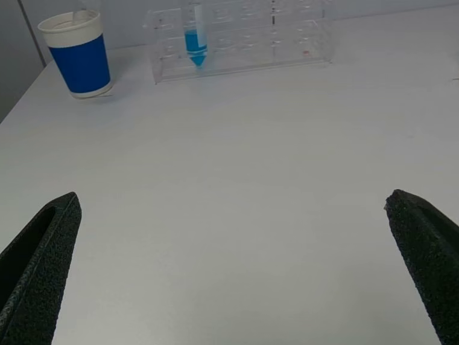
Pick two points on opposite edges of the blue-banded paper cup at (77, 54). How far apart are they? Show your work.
Physical span ≈ 6.3 cm
Opposite edges: (54, 59), (105, 50)
Span in pixels = √((105 - 54)² + (59 - 50)²) = 52 px
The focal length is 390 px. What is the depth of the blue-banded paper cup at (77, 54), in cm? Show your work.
Distance from the camera = focal length × physical span / span in pixels = 390 × 6.3 / 52 = 47.2 cm
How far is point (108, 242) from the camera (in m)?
0.309
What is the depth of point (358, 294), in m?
0.244
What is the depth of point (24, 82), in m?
0.760
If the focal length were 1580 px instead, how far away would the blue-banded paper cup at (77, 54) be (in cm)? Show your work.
Distance from the camera = focal length × physical span / span in pixels = 1580 × 6.3 / 52 = 191.4 cm
